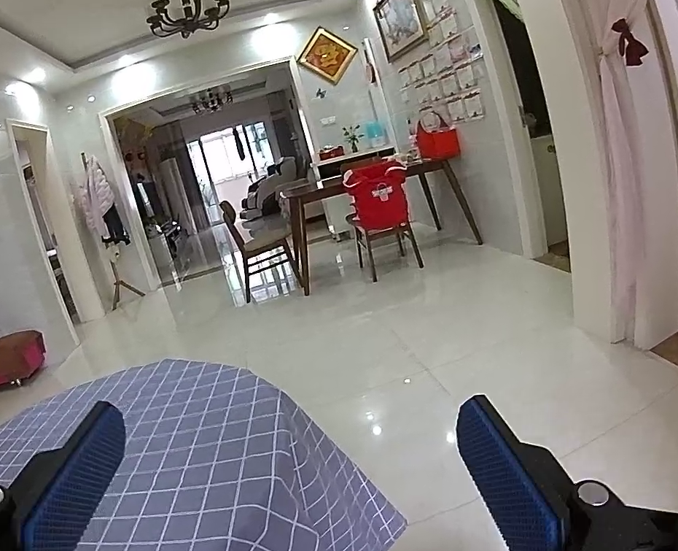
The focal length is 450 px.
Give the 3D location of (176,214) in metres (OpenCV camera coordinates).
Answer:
(-1.898, -0.718, 5.014)

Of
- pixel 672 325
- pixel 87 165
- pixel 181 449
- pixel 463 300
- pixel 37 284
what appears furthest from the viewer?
pixel 87 165

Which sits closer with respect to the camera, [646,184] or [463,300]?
[646,184]

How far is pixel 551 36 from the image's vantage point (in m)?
1.374

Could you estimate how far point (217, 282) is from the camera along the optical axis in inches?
164.14

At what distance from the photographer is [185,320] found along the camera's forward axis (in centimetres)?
327.8

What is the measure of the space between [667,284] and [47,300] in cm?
386.5

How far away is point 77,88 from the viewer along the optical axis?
3.879 metres

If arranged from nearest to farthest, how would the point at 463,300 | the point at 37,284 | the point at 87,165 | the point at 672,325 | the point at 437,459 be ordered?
the point at 437,459
the point at 672,325
the point at 463,300
the point at 37,284
the point at 87,165

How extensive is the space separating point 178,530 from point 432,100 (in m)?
3.557

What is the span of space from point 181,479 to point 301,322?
2.281 m

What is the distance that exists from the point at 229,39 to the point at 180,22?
1624 mm

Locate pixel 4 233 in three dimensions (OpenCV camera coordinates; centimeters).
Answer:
(-245.7, -32.5, 265.8)

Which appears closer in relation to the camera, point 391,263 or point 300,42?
point 391,263

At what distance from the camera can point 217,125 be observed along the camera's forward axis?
16.223 feet

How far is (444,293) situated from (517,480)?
2.575m

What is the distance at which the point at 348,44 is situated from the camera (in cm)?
439.8

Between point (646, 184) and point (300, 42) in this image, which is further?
point (300, 42)

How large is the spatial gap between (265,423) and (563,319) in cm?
182.6

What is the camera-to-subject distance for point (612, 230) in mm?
1456

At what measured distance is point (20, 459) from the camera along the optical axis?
0.466m

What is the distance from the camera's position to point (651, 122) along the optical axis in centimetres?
124.0

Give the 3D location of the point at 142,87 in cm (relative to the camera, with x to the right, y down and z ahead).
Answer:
(-199.2, -196.4, 406.6)
